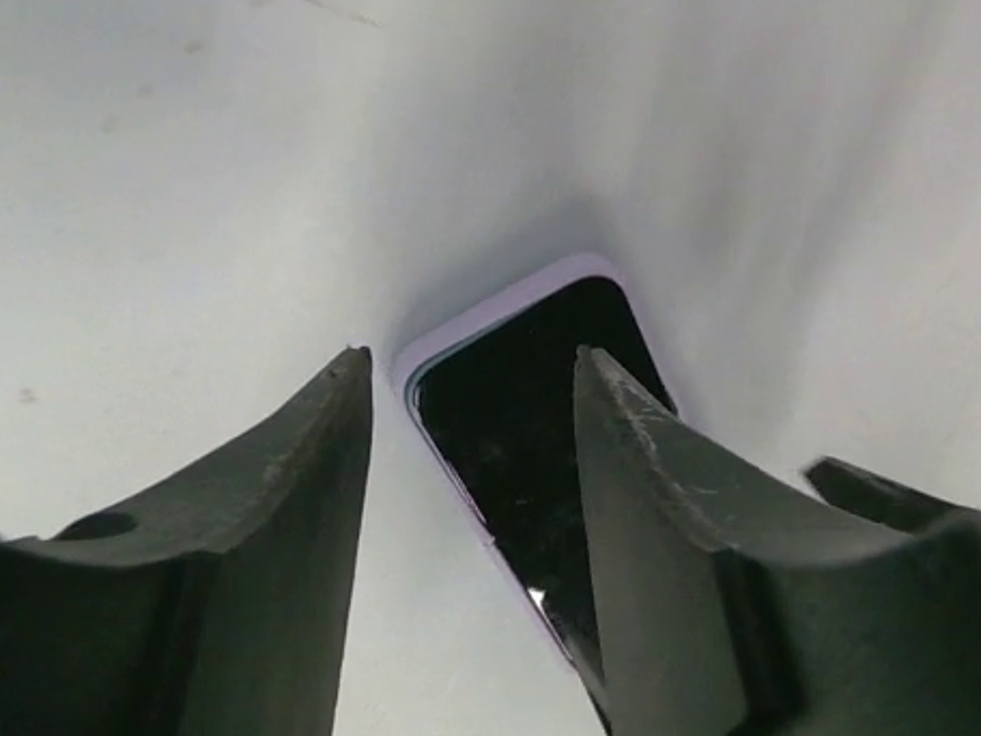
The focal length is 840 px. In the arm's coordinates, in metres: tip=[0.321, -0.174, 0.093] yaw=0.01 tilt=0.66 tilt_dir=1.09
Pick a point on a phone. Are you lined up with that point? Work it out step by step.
Phone: at (541, 405)
Where the gripper would land if lowered straight down: (367, 246)
Error right in the image ≈ 0.047 m
Error up in the image ≈ -0.050 m
Image right, in the arm's axes = (cos(yaw), sin(yaw)) = (cos(0.01), sin(0.01)) = (1.000, 0.010)
Image up, in the arm's axes = (-sin(yaw), cos(yaw)) = (-0.010, 1.000)
Move = error right × image right + error up × image up = 0.047 × (1.000, 0.010) + (-0.050) × (-0.010, 1.000) = (0.048, -0.050) m
Target = tip + move = (0.321, -0.174) + (0.048, -0.050) = (0.369, -0.224) m
Distance to move = √(0.048² + (-0.050)²) = 0.069 m
Lined up (within 0.02 m)? 0.069 ≥ 0.02, so no
